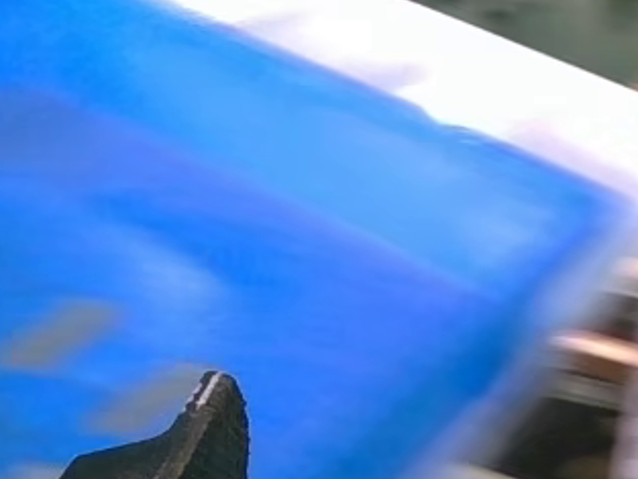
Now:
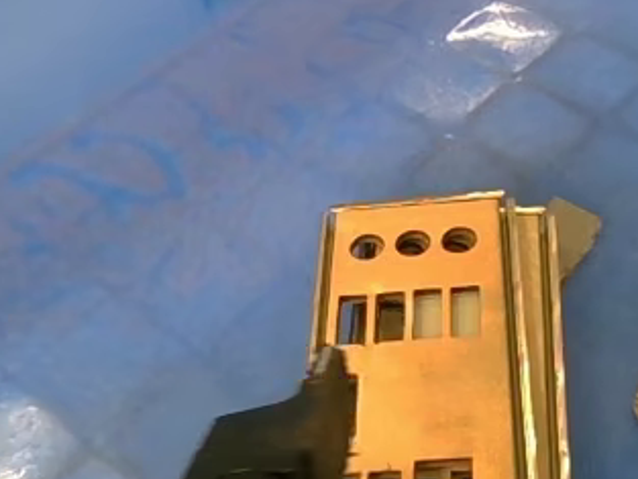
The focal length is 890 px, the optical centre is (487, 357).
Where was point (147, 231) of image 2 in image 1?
out of view
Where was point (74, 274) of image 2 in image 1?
out of view
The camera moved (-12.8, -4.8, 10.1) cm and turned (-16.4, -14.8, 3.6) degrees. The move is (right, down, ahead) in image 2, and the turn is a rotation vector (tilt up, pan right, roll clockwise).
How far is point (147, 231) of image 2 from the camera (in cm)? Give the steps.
Same point in image 1: out of view, so can't triangulate
Depth: about 24.6 cm
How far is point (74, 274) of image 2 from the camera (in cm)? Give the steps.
Same point in image 1: out of view, so can't triangulate
Depth: about 23.8 cm
